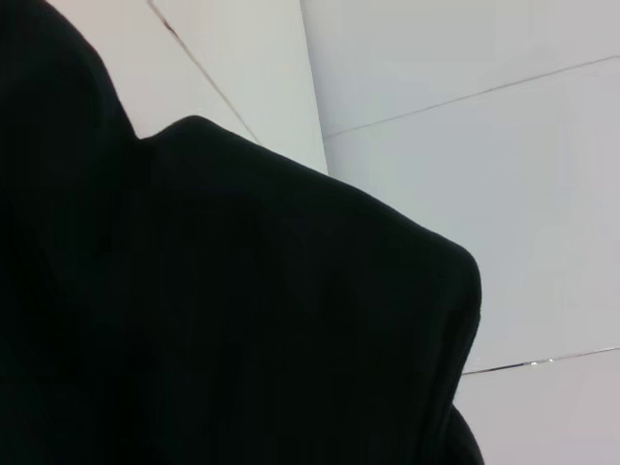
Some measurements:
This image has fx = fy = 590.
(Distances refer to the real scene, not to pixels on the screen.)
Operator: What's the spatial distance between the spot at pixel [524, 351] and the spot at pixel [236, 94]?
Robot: That's roughly 0.465 meters.
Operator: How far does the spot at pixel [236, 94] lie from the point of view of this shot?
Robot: Roughly 0.488 meters.
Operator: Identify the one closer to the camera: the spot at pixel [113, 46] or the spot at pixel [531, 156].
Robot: The spot at pixel [113, 46] is closer.
